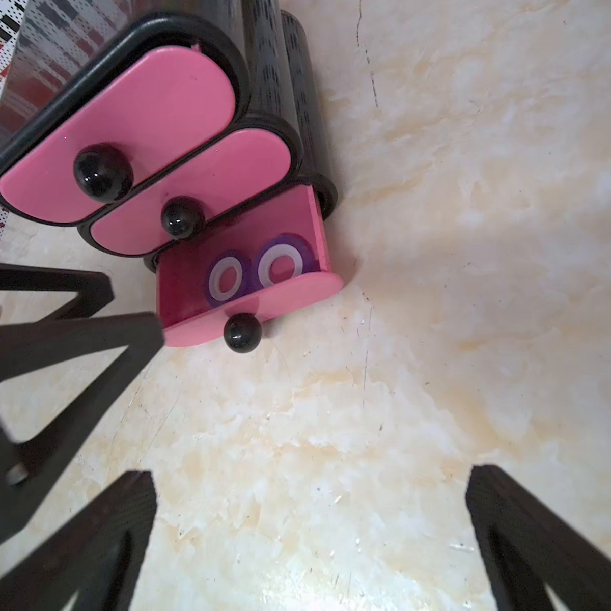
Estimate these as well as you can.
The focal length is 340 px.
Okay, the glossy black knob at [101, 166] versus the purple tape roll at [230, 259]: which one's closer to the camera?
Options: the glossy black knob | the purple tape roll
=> the glossy black knob
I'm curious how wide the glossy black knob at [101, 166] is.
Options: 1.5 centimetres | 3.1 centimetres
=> 3.1 centimetres
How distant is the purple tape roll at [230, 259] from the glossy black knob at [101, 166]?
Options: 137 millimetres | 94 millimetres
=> 137 millimetres
